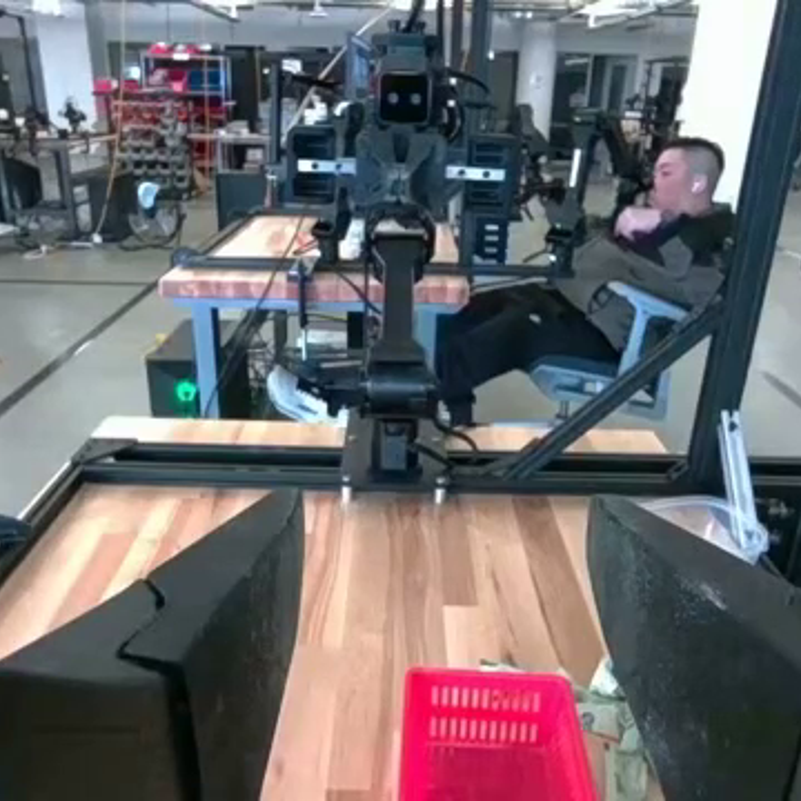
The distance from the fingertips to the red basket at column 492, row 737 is 44.8 centimetres.
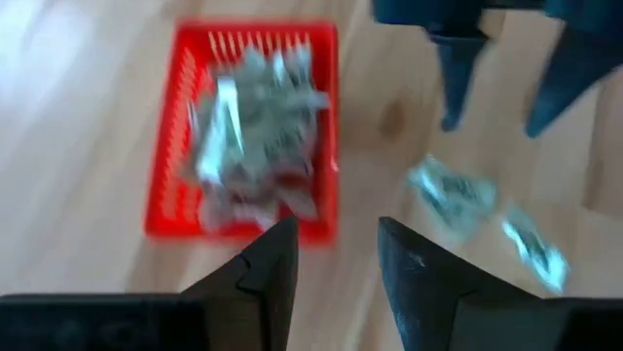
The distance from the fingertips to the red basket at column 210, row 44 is 19.2 centimetres.
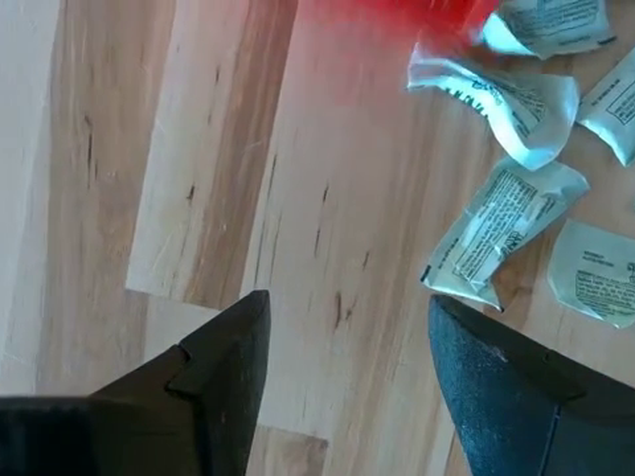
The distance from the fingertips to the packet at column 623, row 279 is 10.5 centimetres.
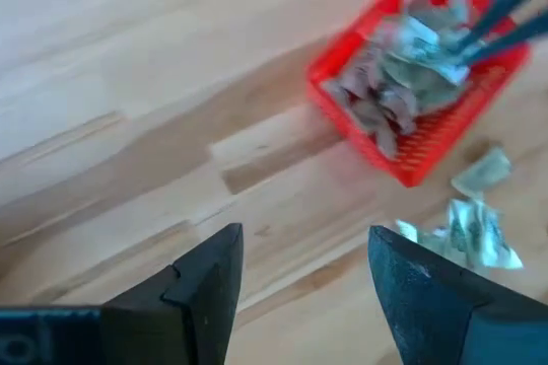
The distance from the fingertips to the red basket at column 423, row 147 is 18.4 centimetres.
